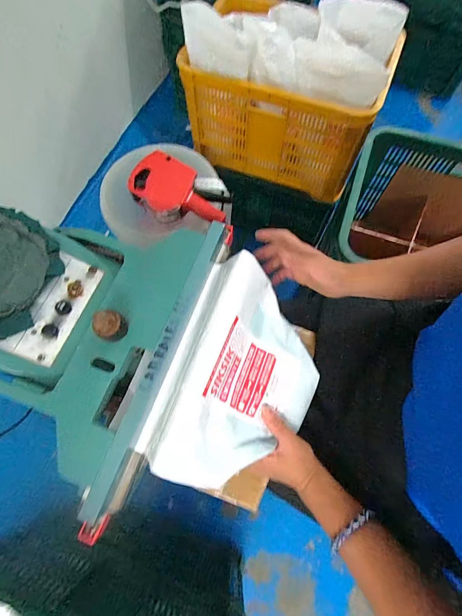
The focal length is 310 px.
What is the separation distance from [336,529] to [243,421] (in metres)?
0.149

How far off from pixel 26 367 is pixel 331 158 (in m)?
0.841

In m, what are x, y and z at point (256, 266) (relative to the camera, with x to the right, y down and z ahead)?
(0.032, -0.053, 0.386)

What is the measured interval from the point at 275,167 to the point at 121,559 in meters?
1.019

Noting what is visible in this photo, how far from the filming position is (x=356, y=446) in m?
0.413

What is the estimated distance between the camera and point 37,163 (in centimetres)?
148.7

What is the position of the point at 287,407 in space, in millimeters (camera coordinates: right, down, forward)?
(71, 124, 386)

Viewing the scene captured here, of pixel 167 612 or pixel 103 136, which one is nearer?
pixel 167 612

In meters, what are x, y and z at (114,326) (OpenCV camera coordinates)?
(-0.122, 0.020, 0.324)

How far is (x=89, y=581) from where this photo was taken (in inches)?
20.03

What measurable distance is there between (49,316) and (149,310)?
0.121m

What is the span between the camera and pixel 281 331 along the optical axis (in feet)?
1.338

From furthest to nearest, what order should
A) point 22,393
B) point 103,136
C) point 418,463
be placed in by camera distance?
point 103,136 > point 22,393 > point 418,463

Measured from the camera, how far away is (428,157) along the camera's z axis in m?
0.698

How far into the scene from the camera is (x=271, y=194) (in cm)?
99.2

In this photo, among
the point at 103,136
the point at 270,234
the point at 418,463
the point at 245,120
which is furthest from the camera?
the point at 103,136

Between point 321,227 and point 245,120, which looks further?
point 321,227

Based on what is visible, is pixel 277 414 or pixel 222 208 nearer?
pixel 277 414

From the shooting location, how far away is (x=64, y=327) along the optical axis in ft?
1.225

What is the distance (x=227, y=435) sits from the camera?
0.342m

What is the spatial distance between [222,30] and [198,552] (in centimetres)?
122.4

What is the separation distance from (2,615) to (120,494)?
234 mm

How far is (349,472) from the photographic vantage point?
0.394 meters
